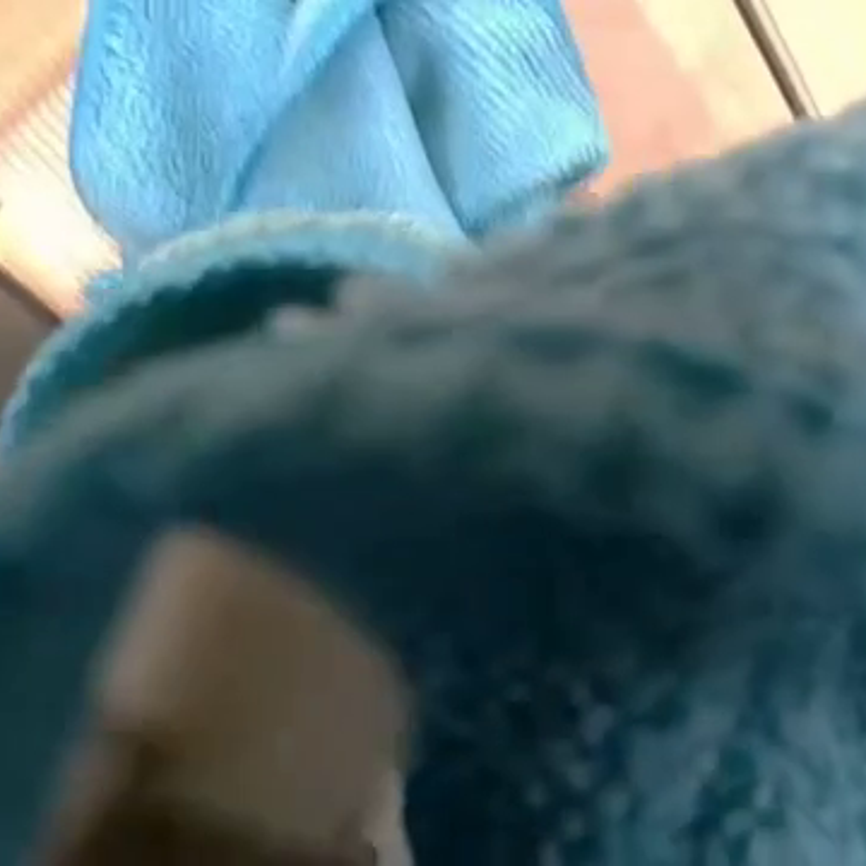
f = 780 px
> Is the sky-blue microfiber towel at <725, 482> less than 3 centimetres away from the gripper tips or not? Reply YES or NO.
NO
